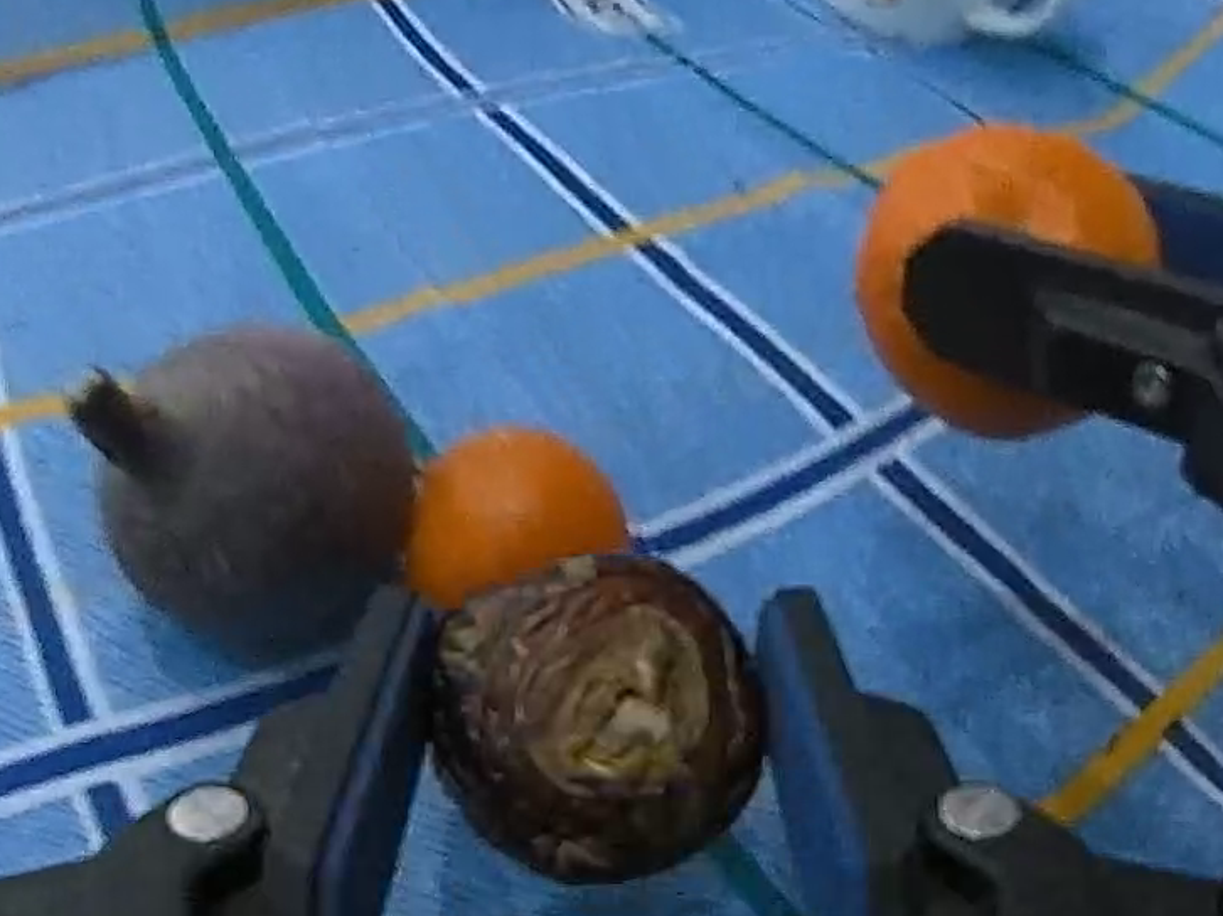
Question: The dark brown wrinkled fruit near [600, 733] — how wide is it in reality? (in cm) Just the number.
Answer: 3.6

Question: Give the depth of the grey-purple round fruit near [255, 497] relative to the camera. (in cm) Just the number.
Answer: 13.4

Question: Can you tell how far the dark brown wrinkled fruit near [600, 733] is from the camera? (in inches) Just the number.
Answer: 3.9

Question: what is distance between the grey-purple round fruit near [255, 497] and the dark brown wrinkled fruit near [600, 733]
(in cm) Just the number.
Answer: 6.1

